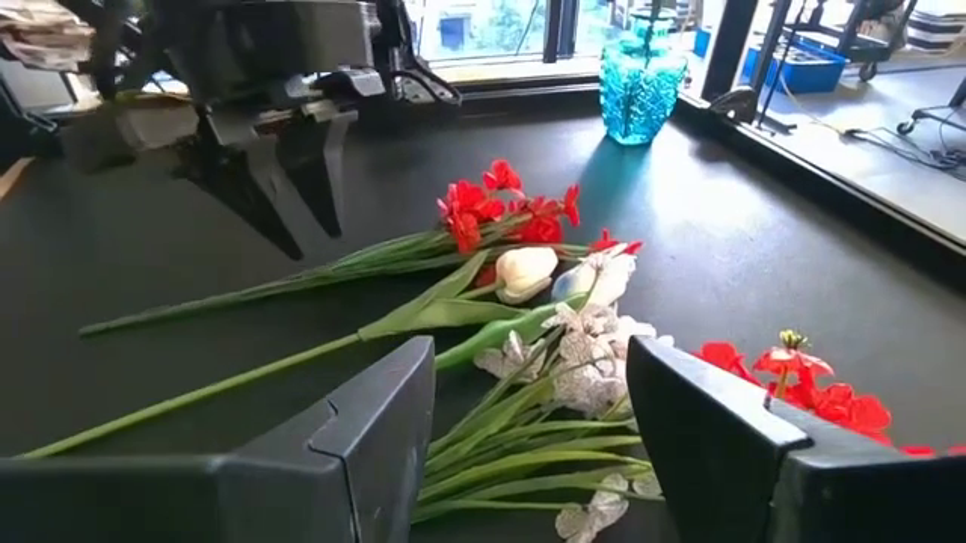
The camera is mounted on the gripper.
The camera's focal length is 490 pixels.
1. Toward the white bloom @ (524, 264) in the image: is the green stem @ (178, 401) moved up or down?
Up
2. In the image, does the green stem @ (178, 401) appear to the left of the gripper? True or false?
True
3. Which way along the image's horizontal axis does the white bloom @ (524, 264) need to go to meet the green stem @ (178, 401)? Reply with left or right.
Left
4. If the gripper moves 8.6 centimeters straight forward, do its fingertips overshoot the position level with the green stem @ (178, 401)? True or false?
False
